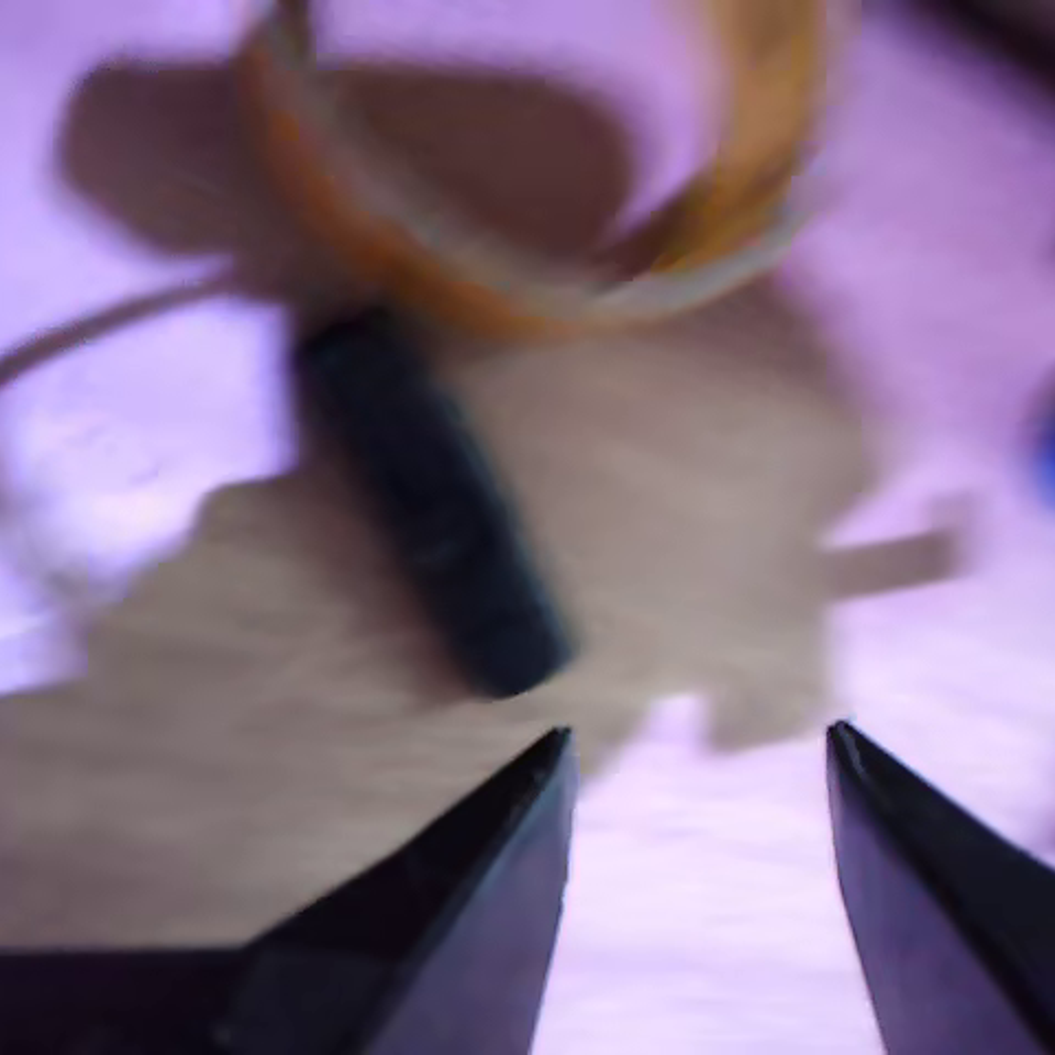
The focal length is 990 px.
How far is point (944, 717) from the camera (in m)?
0.225
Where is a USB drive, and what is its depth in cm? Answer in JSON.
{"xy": [431, 504], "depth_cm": 16.7}
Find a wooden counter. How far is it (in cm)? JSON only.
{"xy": [673, 880], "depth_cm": 20.3}
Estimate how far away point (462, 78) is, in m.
0.173
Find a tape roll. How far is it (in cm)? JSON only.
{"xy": [543, 198], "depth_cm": 18.1}
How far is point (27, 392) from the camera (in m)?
0.154
